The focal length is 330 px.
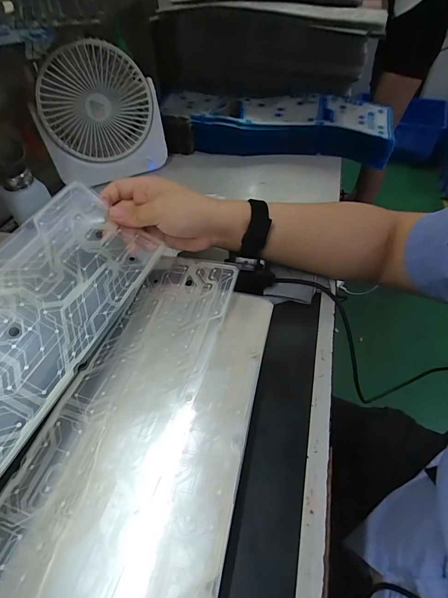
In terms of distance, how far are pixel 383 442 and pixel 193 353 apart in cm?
40.9

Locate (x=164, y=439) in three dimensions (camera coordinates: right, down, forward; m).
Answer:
(-0.053, 0.124, 0.295)

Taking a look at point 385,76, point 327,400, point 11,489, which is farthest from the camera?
point 385,76

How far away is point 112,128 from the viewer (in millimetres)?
551

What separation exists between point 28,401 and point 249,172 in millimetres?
525

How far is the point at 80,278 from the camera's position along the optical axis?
1.073 ft

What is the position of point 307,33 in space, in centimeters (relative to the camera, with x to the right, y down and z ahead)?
(15.5, -49.2, 61.8)

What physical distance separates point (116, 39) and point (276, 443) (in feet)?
2.715

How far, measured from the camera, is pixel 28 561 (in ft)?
0.799

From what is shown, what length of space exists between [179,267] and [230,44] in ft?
1.837

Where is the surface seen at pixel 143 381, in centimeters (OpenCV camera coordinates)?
(-8.1, 8.2, 33.1)

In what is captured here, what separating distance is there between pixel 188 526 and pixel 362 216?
358 millimetres

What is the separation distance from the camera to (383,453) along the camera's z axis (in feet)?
1.827

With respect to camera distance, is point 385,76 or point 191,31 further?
point 385,76

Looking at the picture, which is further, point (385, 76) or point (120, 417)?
point (385, 76)

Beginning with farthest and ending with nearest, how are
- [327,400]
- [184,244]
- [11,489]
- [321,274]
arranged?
[321,274] → [184,244] → [327,400] → [11,489]

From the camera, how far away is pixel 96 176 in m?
0.589

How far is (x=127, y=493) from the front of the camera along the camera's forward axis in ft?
0.878

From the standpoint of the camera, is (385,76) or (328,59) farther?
(385,76)

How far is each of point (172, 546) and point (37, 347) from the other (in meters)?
0.192

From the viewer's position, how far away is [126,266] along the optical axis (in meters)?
0.350

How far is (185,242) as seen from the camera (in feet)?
1.262

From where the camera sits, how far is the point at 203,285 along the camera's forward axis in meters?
0.385
